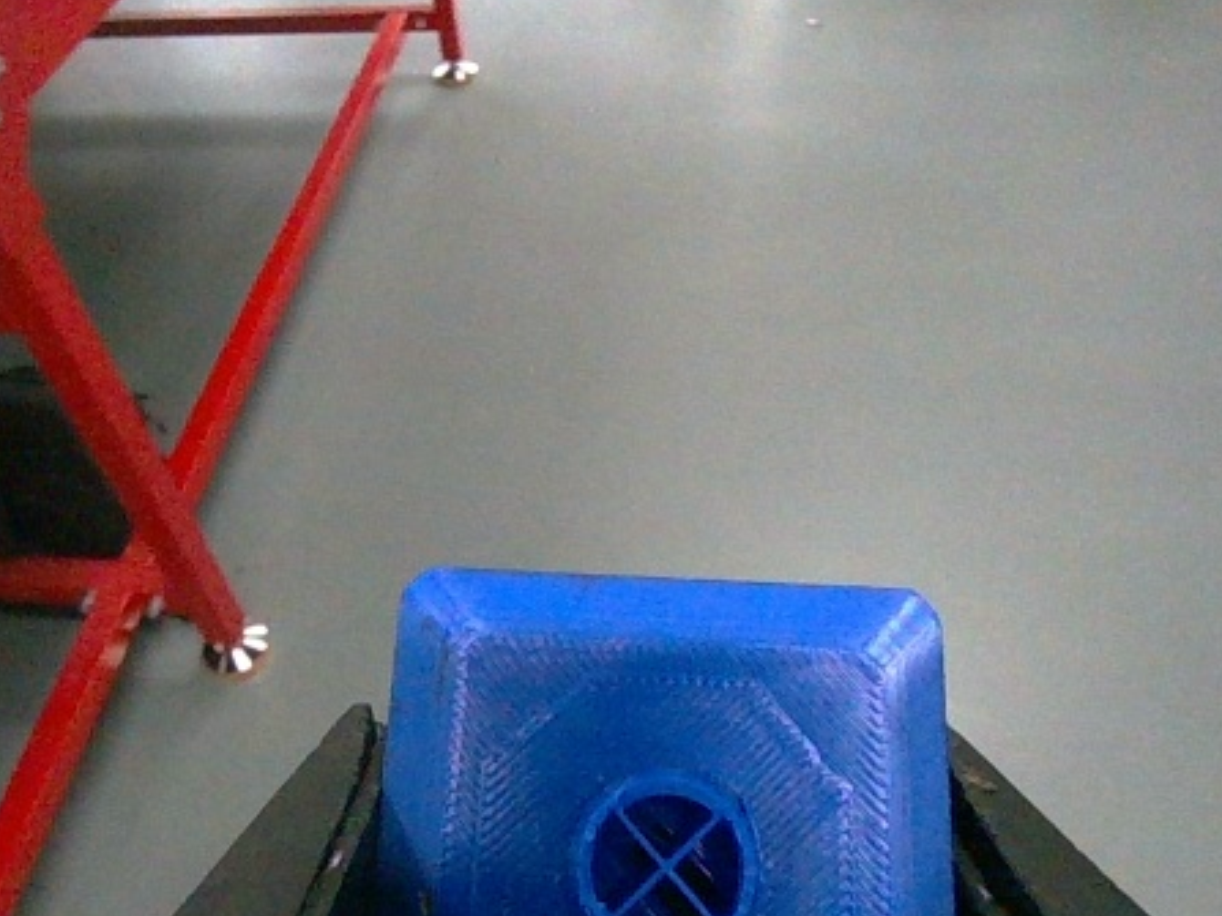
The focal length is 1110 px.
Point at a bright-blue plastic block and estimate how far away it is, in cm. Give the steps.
Pixel: (665, 843)
Edges: (385, 832), (950, 858)
Span in the image = sqrt((950 - 385)**2 + (858 - 832)**2) = 566 px
Actual span ~ 4.0 cm
Depth = focal length * actual span / span in the image = 1110 * 4.0 / 566 = 7.8 cm
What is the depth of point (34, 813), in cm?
106.4
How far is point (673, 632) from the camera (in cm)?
7.8
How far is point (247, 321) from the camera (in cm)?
154.4
